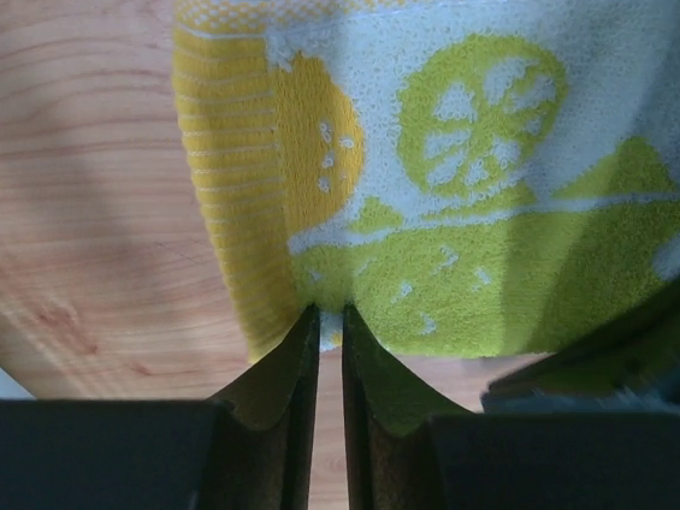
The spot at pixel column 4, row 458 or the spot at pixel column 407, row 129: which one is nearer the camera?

The spot at pixel column 4, row 458.

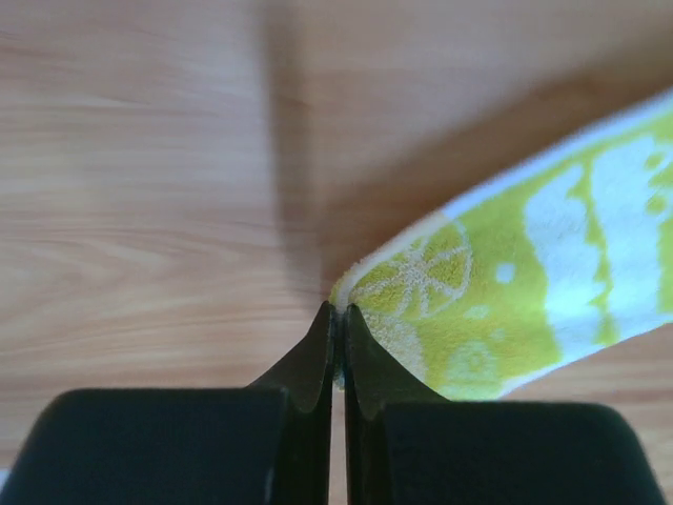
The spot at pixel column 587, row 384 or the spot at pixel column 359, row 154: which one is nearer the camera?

The spot at pixel column 359, row 154.

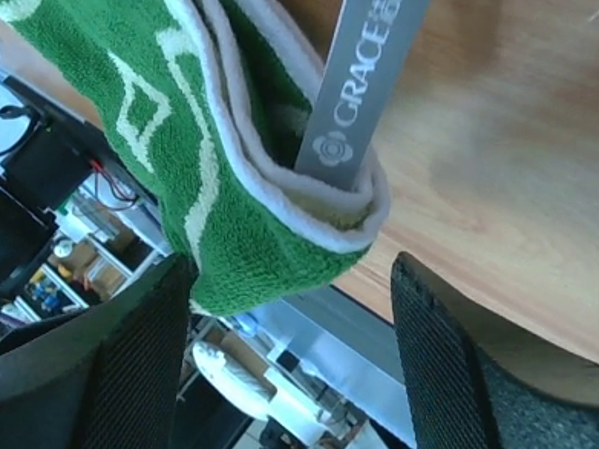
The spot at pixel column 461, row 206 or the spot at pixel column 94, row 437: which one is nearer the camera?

The spot at pixel column 94, row 437.

